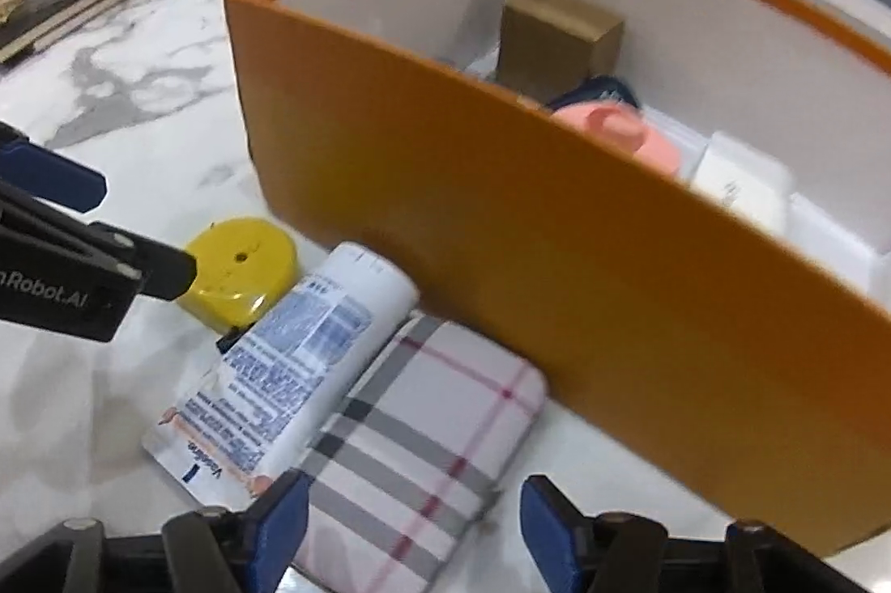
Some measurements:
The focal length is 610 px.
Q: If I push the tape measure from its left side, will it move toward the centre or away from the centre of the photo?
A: toward the centre
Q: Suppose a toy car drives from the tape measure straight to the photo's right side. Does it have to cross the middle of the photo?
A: yes
